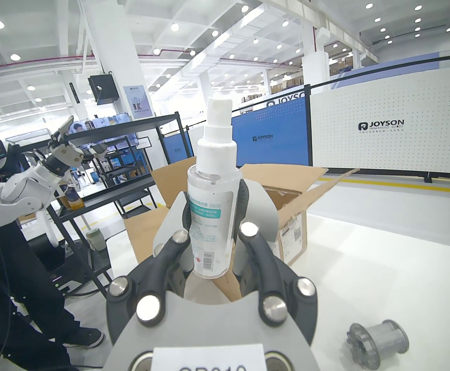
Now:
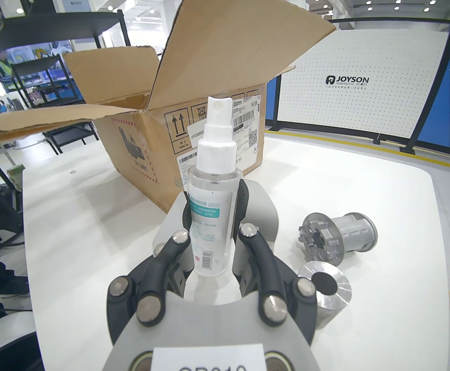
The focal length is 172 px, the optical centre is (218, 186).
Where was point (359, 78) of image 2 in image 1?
[393, 121]
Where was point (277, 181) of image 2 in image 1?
[324, 271]
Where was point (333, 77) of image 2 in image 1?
[365, 123]
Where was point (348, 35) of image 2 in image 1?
[373, 84]
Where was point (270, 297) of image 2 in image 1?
on the gripper
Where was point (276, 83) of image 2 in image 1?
[307, 134]
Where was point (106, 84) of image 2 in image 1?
[179, 185]
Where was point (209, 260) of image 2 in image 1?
moved
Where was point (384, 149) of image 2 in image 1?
[437, 187]
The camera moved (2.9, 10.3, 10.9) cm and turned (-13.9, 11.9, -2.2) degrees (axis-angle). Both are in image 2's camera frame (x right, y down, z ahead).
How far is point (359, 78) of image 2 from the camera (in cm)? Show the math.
In image 1: (393, 121)
Lens distortion: too large to triangulate
Depth by eye ~ 159.7 cm
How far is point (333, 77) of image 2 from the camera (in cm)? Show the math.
In image 1: (365, 123)
Lens distortion: too large to triangulate
Depth by eye ~ 172.8 cm
